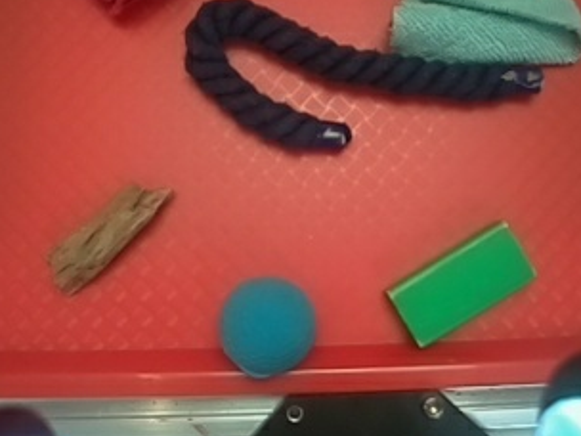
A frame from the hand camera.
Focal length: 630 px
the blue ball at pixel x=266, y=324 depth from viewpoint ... 10.2 inches
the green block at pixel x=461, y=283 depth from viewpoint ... 10.8 inches
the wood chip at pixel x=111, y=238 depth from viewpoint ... 11.1 inches
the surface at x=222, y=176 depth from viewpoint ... 11.5 inches
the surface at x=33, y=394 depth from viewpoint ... 10.9 inches
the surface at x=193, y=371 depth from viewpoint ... 10.9 inches
